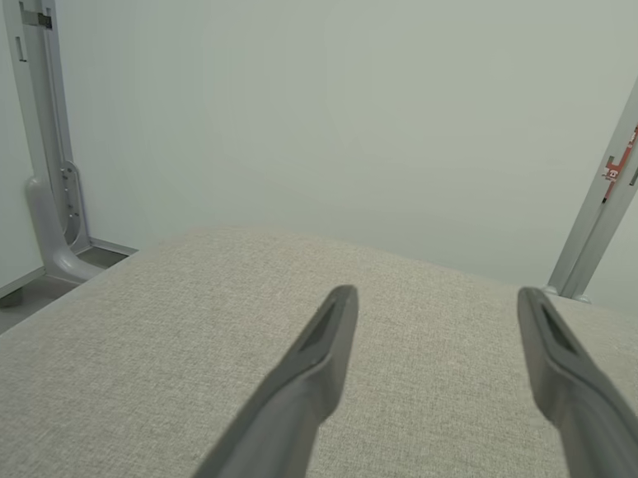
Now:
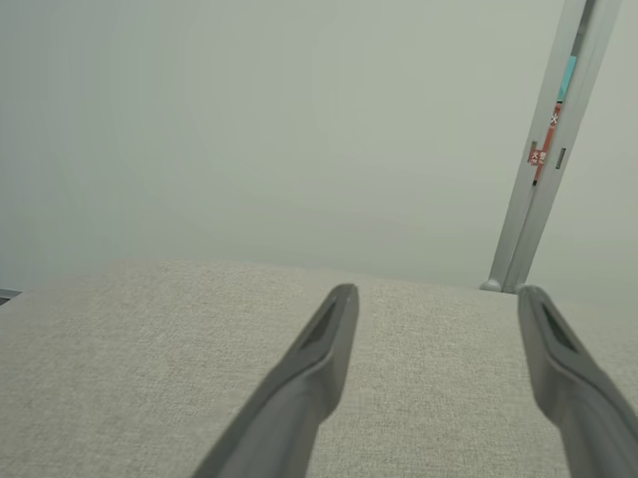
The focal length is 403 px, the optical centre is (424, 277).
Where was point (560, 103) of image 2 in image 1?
out of view
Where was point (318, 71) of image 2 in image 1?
[414, 72]
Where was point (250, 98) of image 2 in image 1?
[348, 92]
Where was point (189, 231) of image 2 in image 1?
[276, 208]
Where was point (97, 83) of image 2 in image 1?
[215, 67]
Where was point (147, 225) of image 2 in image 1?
[239, 198]
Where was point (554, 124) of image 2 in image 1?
[632, 142]
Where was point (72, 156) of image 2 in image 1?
[184, 130]
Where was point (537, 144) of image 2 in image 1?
[613, 159]
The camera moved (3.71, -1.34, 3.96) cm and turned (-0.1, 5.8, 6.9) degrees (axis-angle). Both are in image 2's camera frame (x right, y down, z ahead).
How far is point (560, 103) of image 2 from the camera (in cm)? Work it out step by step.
Same point in image 1: out of view, so can't triangulate
Depth ~ 63.7 cm
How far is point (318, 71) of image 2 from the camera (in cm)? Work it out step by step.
Same point in image 1: (414, 72)
Lens distortion: small
Corrected for the turn = (414, 72) rotated by (0.1, -5.8, -6.9) degrees = (348, 74)
Shift in x = 348 - 318 = 30 px
Pixels from centre = 348 - 424 = -76 px
Depth = (focal length * move right - pixels from centre * move ahead) / shift = (403 * 3.71 - (-76) * 3.96) / 30 = (1495.13 - (-300.96)) / 30 = 1796.09 / 30 = 59.9 cm
